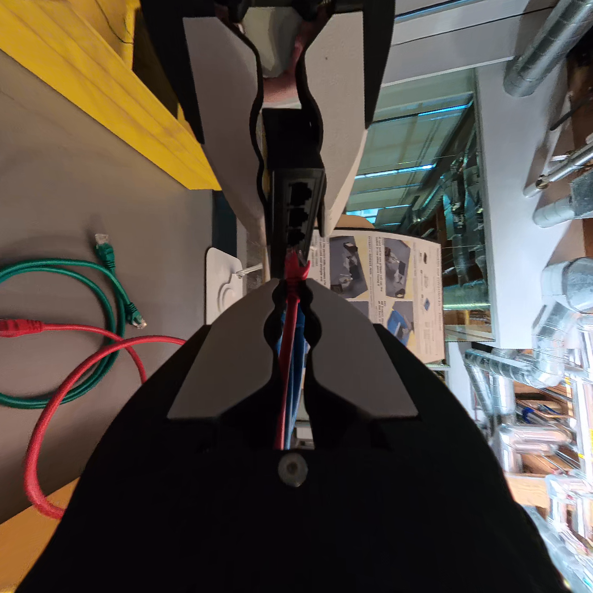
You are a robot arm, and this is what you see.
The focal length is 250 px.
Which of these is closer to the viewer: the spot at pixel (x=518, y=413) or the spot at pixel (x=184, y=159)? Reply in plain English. The spot at pixel (x=184, y=159) is closer to the camera.
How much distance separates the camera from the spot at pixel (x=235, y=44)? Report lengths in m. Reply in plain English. Roughly 0.098 meters from the viewpoint.
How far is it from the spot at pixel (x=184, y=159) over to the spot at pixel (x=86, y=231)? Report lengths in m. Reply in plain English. ~0.163 meters
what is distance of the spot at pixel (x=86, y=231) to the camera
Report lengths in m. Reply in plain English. About 0.277 meters from the camera.
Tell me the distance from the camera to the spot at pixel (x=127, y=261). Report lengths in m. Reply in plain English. Maybe 0.327 meters.
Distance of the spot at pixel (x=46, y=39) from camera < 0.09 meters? no
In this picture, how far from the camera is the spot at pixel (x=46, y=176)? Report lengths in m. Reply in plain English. 0.242 meters.
